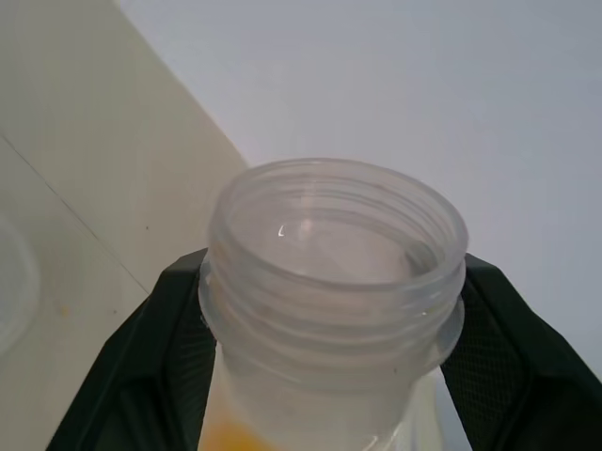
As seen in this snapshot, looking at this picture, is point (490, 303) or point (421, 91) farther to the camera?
point (421, 91)

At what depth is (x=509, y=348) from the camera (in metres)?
0.061

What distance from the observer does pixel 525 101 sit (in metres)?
0.376

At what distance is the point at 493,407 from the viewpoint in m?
0.065

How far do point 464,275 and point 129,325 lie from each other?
0.064 meters

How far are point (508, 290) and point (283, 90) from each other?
42.9cm

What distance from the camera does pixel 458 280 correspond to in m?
0.073

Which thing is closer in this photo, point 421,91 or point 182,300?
point 182,300

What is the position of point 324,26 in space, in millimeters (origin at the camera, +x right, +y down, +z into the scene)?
(33, -232, 429)

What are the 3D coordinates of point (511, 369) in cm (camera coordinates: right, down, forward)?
(3.6, 2.4, 6.1)

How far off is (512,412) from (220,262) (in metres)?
0.058

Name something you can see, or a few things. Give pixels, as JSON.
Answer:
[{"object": "clear threaded jar", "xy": [333, 272]}]

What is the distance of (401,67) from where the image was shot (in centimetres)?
40.5

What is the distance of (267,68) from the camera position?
0.456 m

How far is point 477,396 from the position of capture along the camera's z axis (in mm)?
68

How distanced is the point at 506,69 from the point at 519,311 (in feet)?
1.305

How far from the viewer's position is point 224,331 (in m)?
0.072
